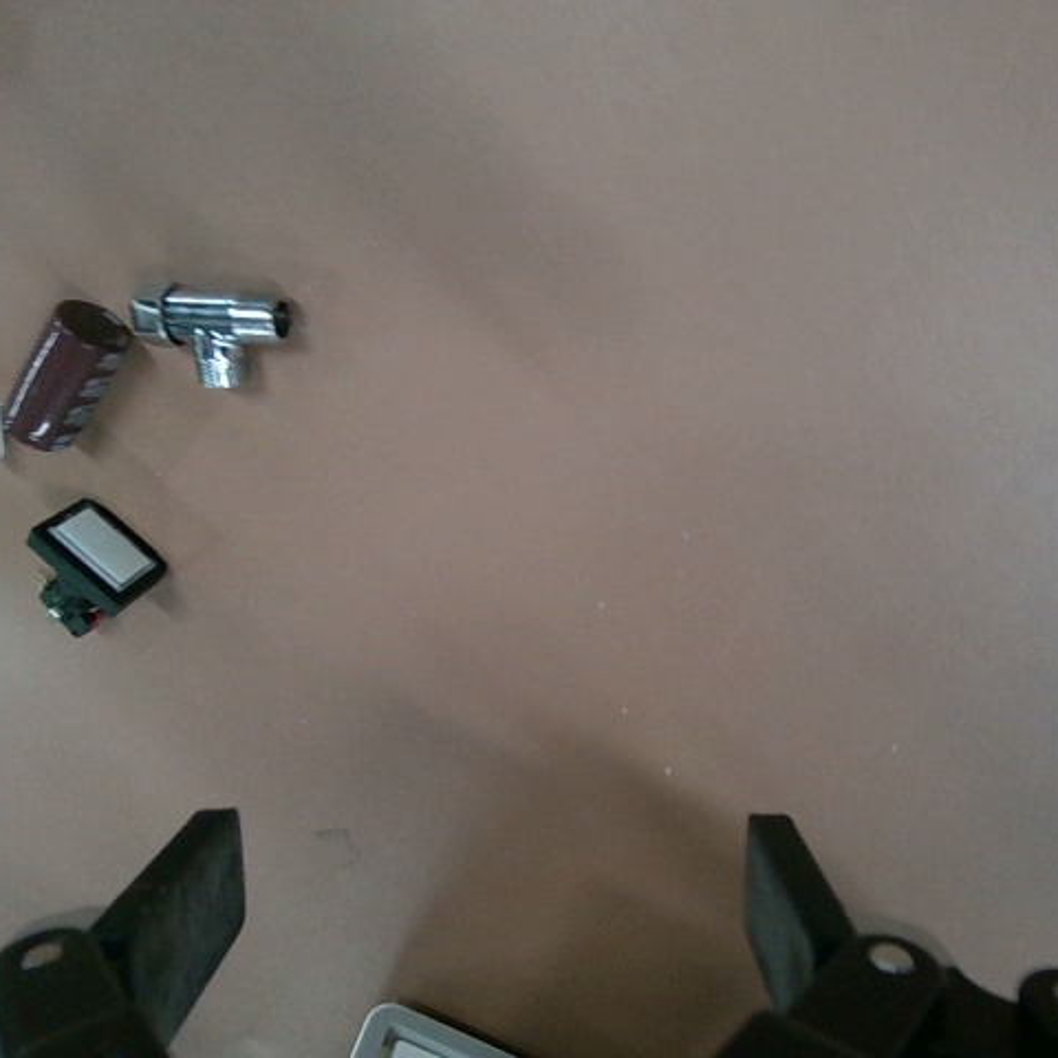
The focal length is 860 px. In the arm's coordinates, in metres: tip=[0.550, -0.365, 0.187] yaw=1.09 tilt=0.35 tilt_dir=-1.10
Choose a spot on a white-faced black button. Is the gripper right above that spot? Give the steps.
White-faced black button: pixel (95, 558)
Where the gripper would land: (620, 523)
Error right in the picture: about -0.227 m
Error up in the picture: about -0.021 m
Picture right, in the arm's axes = (cos(yaw), sin(yaw)) = (cos(1.09), sin(1.09)) = (0.462, 0.887)
Picture up, in the arm's axes = (-sin(yaw), cos(yaw)) = (-0.887, 0.462)
Move = error right * picture right + error up * picture up = -0.227 * (0.462, 0.887) + (-0.021) * (-0.887, 0.462) = (-0.086, -0.211) m
New position = tip + move = (0.550, -0.365) + (-0.086, -0.211) = (0.464, -0.576) m
Length of the move = sqrt((-0.086)^2 + (-0.211)^2) = 0.228 m
Lined up (within 0.02 m)? 0.228 >= 0.02, so no
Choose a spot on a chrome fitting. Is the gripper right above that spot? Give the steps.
Chrome fitting: pixel (212, 329)
Where the gripper would land: (620, 523)
Error right in the picture: about -0.155 m
Error up in the picture: about 0.076 m
Picture right, in the arm's axes = (cos(yaw), sin(yaw)) = (cos(1.09), sin(1.09)) = (0.462, 0.887)
Picture up, in the arm's axes = (-sin(yaw), cos(yaw)) = (-0.887, 0.462)
Move = error right * picture right + error up * picture up = -0.155 * (0.462, 0.887) + 0.076 * (-0.887, 0.462) = (-0.139, -0.102) m
New position = tip + move = (0.550, -0.365) + (-0.139, -0.102) = (0.411, -0.467) m
Length of the move = sqrt((-0.139)^2 + (-0.102)^2) = 0.172 m
Lined up (within 0.02 m)? 0.172 >= 0.02, so no
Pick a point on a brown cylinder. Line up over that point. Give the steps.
Brown cylinder: pixel (65, 373)
Where the gripper would land: (620, 523)
Error right in the picture: about -0.222 m
Error up in the picture: about 0.059 m
Picture right, in the arm's axes = (cos(yaw), sin(yaw)) = (cos(1.09), sin(1.09)) = (0.462, 0.887)
Picture up, in the arm's axes = (-sin(yaw), cos(yaw)) = (-0.887, 0.462)
Move = error right * picture right + error up * picture up = -0.222 * (0.462, 0.887) + 0.059 * (-0.887, 0.462) = (-0.155, -0.170) m
New position = tip + move = (0.550, -0.365) + (-0.155, -0.170) = (0.395, -0.535) m
Length of the move = sqrt((-0.155)^2 + (-0.170)^2) = 0.230 m
Already lined up (within 0.02 m)? 0.230 >= 0.02, so no
